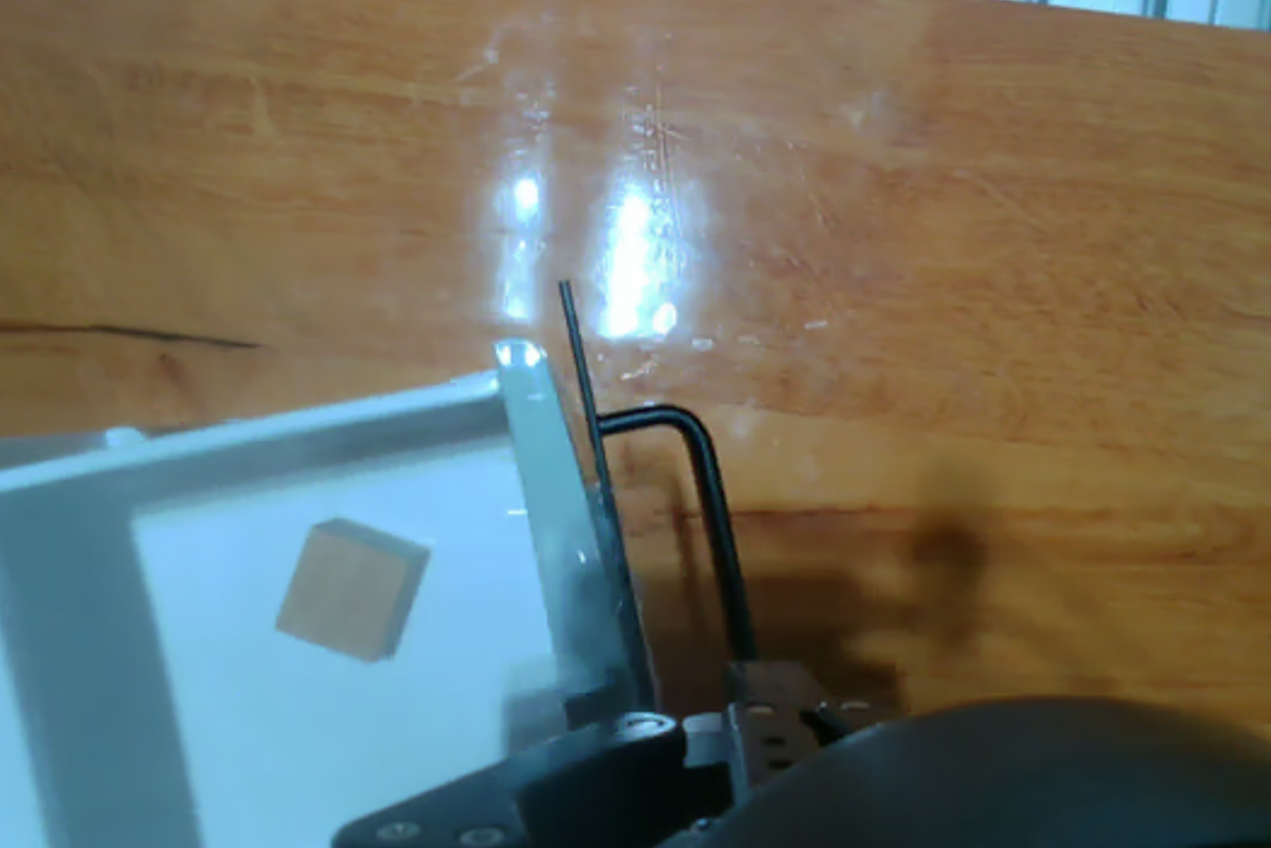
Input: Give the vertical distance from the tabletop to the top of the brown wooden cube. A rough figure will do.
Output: 136 mm
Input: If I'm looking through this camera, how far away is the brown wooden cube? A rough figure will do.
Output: 298 mm
